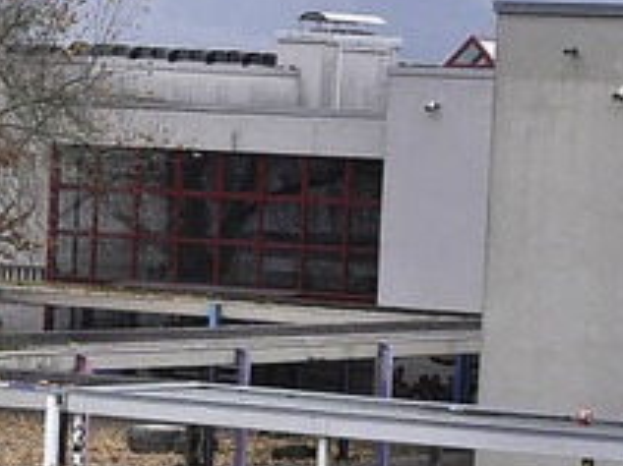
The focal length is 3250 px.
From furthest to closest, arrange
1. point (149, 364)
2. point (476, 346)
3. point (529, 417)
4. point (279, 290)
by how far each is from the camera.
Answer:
point (279, 290) > point (476, 346) > point (149, 364) > point (529, 417)

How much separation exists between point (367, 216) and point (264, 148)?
2.83 meters

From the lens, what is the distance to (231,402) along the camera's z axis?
126 ft

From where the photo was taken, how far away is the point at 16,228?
65.2 m

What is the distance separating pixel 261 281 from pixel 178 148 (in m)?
3.64

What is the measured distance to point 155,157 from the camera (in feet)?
251

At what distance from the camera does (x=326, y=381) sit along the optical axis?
69970 mm

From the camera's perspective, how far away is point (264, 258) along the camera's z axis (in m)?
75.3

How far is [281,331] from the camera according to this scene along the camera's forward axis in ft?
186

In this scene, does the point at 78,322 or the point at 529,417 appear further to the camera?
the point at 78,322

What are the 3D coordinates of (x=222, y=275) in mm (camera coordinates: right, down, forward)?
(-2065, 999, 75893)

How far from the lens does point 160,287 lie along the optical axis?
74869mm

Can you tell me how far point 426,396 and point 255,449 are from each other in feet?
24.2

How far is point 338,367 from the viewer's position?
70111 mm

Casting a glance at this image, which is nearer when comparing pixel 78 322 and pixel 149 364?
pixel 149 364

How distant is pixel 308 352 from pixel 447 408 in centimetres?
1673

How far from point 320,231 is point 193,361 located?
2209 centimetres

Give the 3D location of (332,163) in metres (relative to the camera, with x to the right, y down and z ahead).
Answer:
(0.47, -1.57, 73.79)

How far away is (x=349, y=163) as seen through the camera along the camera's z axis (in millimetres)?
73562

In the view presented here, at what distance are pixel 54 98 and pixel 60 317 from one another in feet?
27.3

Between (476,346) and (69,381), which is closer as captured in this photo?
(69,381)

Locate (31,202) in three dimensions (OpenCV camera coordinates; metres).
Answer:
(-6.40, -0.71, 74.06)

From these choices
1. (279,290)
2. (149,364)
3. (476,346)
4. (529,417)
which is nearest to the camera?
(529,417)
